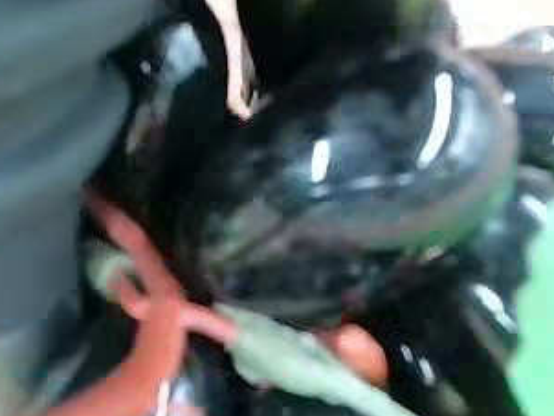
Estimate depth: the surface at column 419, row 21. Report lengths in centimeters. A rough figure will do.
7 centimeters

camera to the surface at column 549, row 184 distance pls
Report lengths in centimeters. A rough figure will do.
8 centimeters

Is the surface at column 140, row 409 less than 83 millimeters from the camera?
yes

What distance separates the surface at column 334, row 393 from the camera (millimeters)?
69 millimeters

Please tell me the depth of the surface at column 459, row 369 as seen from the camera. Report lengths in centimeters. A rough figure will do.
7 centimeters

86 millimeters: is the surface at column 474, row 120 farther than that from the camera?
no

